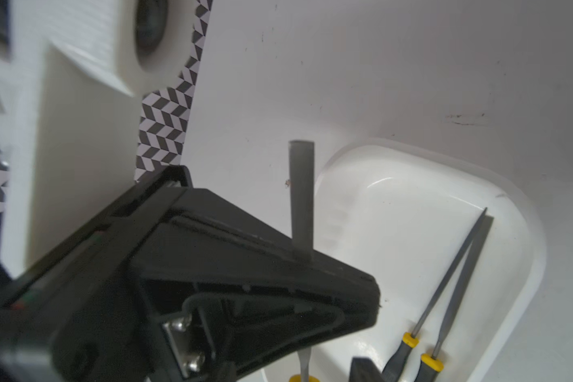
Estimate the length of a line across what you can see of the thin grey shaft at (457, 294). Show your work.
Actual size ≈ 11.5 cm
Edge pixels: (433, 358), (488, 216)
Apparent size = sqrt((488 - 433)^2 + (358 - 216)^2) = 152 px
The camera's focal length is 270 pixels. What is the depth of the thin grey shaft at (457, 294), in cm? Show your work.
Depth = focal length * actual size / apparent size = 270 * 11.5 / 152 = 20.4 cm
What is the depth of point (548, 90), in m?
0.20
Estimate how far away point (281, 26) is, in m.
0.39
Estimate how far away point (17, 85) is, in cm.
5.7
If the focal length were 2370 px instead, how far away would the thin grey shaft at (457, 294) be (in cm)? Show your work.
Depth = focal length * actual size / apparent size = 2370 * 11.5 / 152 = 179.3 cm
